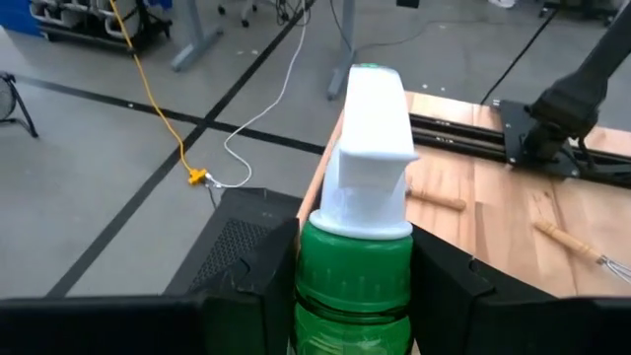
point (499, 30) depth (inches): 115.8
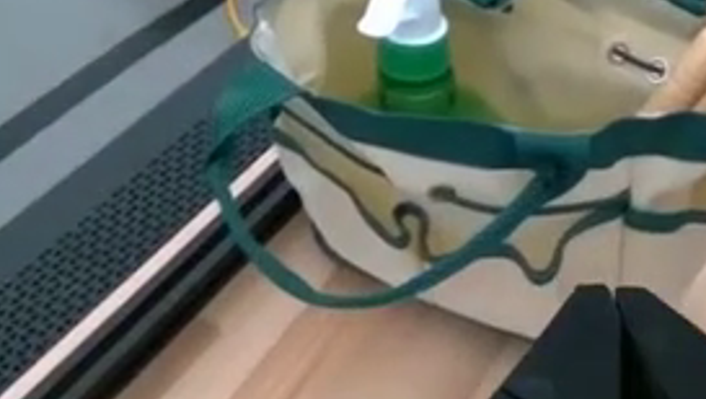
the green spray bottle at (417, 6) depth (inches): 12.9
